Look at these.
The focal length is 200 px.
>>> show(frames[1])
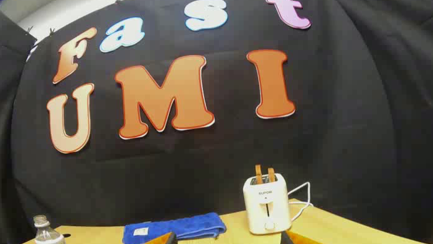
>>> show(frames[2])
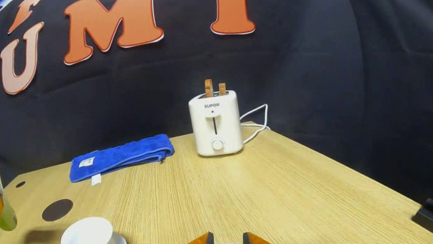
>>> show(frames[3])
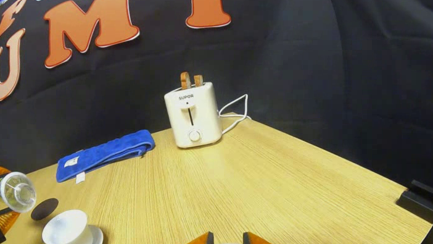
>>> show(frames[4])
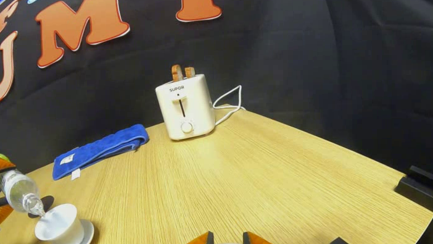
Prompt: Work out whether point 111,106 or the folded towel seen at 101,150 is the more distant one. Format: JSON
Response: {"value": "point 111,106"}

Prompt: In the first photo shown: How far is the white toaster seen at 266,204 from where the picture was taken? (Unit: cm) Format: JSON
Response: {"value_cm": 49.3}

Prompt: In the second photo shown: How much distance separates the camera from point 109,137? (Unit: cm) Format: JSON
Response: {"value_cm": 69.6}

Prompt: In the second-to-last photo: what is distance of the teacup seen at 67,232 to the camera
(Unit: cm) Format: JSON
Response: {"value_cm": 15.3}

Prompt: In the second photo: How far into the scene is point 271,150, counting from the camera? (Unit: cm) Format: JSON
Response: {"value_cm": 53.2}

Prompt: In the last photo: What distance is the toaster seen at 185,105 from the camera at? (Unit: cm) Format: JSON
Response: {"value_cm": 50.9}

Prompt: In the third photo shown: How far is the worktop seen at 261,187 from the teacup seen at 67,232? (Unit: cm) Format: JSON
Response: {"value_cm": 29.8}

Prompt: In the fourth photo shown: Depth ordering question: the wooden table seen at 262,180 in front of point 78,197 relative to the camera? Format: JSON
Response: {"value": true}

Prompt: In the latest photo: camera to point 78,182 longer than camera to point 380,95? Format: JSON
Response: {"value": false}

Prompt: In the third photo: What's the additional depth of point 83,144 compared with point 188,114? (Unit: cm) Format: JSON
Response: {"value_cm": 15.0}

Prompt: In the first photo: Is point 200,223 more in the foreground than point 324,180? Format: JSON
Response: {"value": true}

